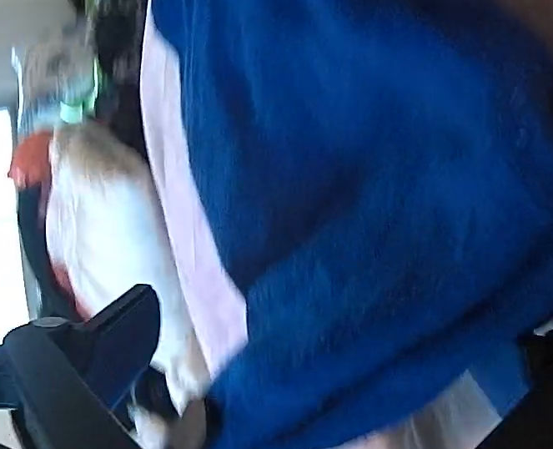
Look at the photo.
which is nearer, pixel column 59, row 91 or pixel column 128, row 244 Should be pixel column 128, row 244.
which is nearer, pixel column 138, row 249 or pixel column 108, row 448 Should be pixel column 108, row 448.
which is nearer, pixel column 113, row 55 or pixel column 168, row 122 Should be pixel column 168, row 122.
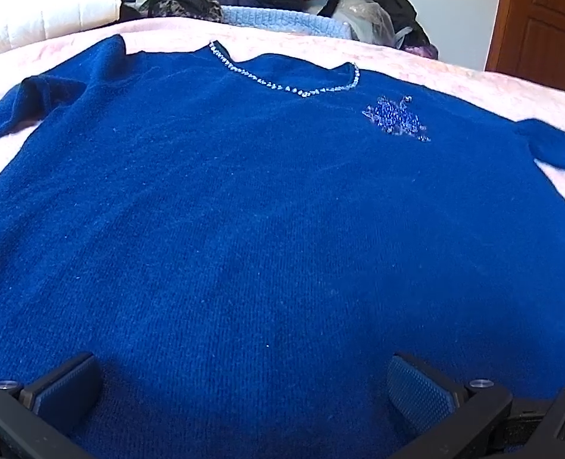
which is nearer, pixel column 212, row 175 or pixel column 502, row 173 Should be pixel column 212, row 175.
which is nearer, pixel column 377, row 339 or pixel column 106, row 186 Should be pixel column 377, row 339.
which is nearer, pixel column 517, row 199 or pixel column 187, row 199 Should be pixel column 187, row 199.
